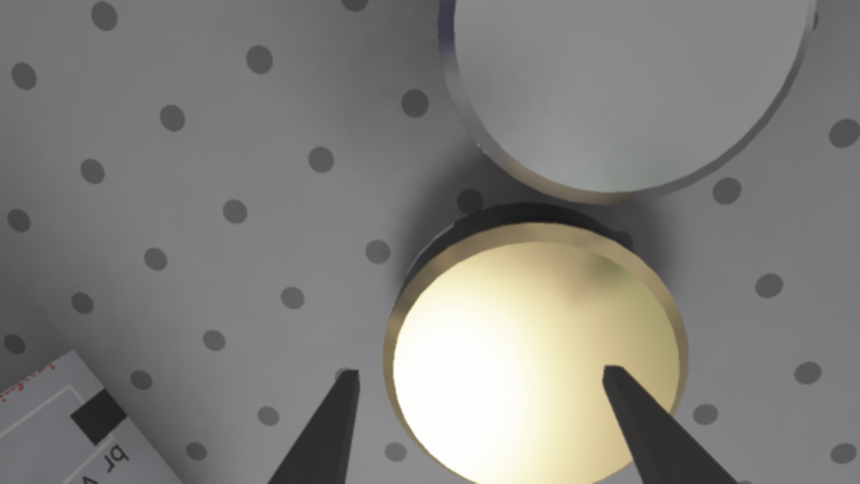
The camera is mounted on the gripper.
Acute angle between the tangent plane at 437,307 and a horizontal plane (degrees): 0°
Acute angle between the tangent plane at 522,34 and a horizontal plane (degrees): 0°
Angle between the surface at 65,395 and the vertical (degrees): 0°
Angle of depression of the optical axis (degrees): 73°
